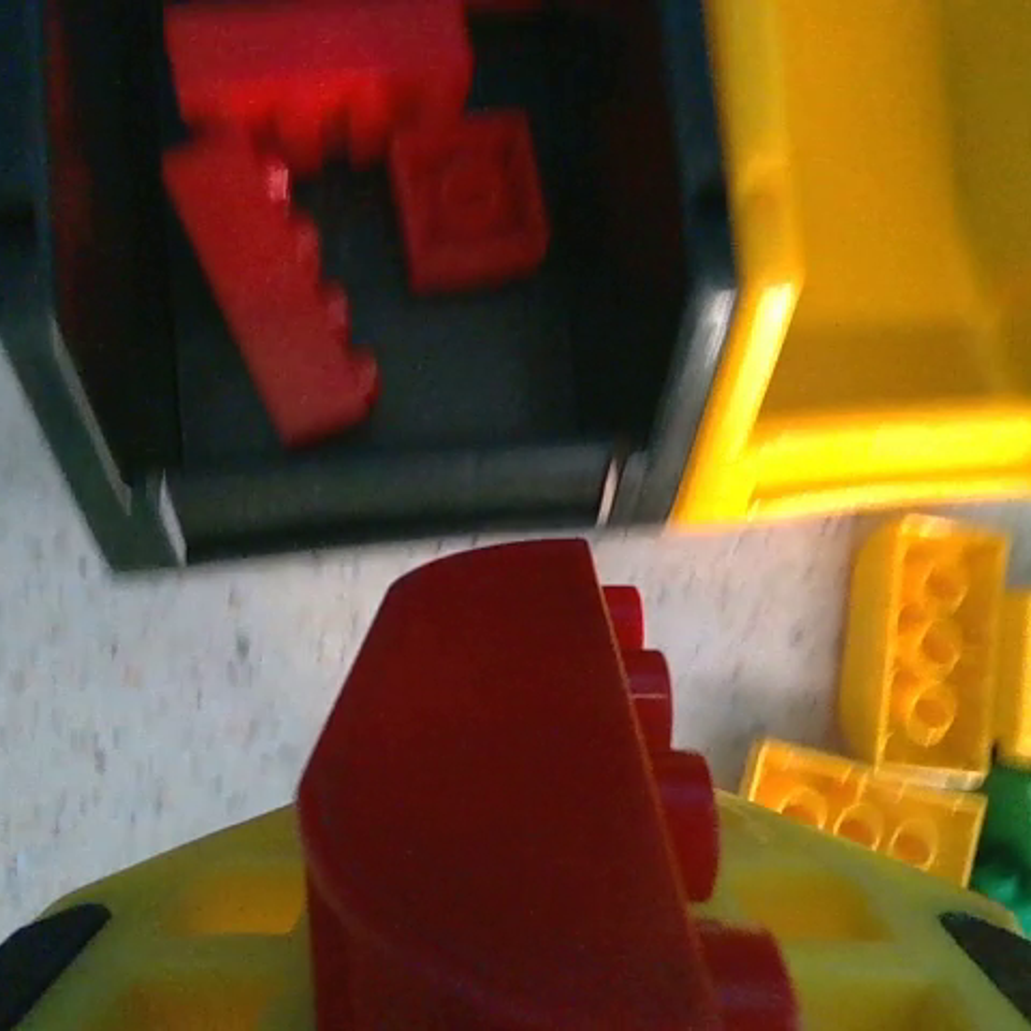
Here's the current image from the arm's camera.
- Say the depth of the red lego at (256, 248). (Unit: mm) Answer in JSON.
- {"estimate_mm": 174}
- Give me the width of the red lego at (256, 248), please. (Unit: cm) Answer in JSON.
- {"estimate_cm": 2.3}
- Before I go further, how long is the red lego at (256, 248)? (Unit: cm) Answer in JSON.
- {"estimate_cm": 6.7}
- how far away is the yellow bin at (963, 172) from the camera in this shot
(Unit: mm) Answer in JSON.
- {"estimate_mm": 238}
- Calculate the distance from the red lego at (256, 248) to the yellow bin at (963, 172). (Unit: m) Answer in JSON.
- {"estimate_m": 0.199}
